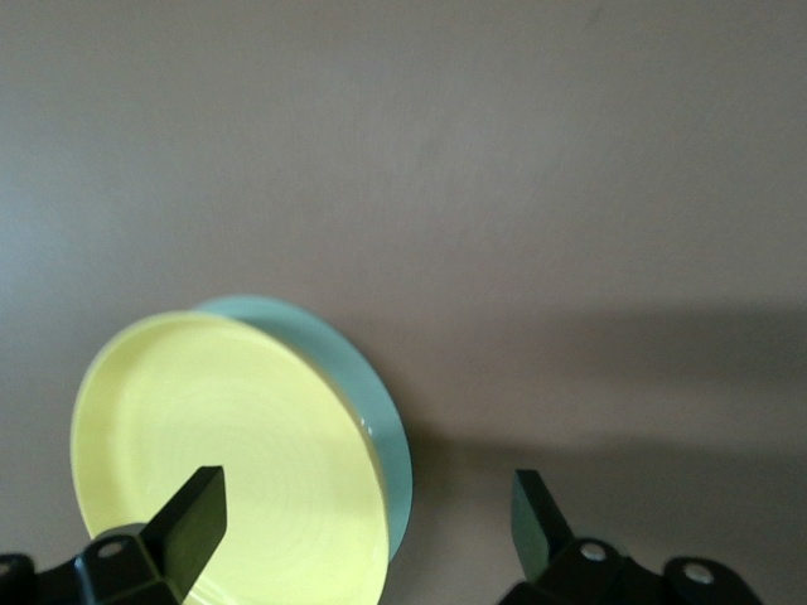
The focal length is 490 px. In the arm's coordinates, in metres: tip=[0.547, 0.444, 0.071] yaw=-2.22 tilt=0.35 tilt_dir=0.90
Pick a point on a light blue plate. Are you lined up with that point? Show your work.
Light blue plate: at (295, 327)
Where the gripper would land: (438, 410)
Offset right in the picture ~ -0.075 m
Offset up in the picture ~ 0.038 m
Picture right, in the arm's axes = (cos(yaw), sin(yaw)) = (cos(-2.22), sin(-2.22)) = (-0.605, -0.797)
Picture up, in the arm's axes = (-sin(yaw), cos(yaw)) = (0.797, -0.605)
Move = offset right * picture right + offset up * picture up = -0.075 * (-0.605, -0.797) + 0.038 * (0.797, -0.605) = (0.076, 0.037) m
New position = tip + move = (0.547, 0.444) + (0.076, 0.037) = (0.623, 0.481) m
Length of the move = sqrt(0.076**2 + 0.037**2) = 0.085 m
Lined up (within 0.02 m)? 0.085 >= 0.02, so no
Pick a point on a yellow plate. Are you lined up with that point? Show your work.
Yellow plate: at (189, 391)
Where the gripper would land: (438, 410)
Offset right in the picture ~ -0.134 m
Offset up in the picture ~ 0.003 m
Picture right, in the arm's axes = (cos(yaw), sin(yaw)) = (cos(-2.22), sin(-2.22)) = (-0.605, -0.797)
Picture up, in the arm's axes = (-sin(yaw), cos(yaw)) = (0.797, -0.605)
Move = offset right * picture right + offset up * picture up = -0.134 * (-0.605, -0.797) + 0.003 * (0.797, -0.605) = (0.083, 0.105) m
New position = tip + move = (0.547, 0.444) + (0.083, 0.105) = (0.630, 0.549) m
Length of the move = sqrt(0.083**2 + 0.105**2) = 0.134 m
Lined up (within 0.02 m)? 0.134 >= 0.02, so no
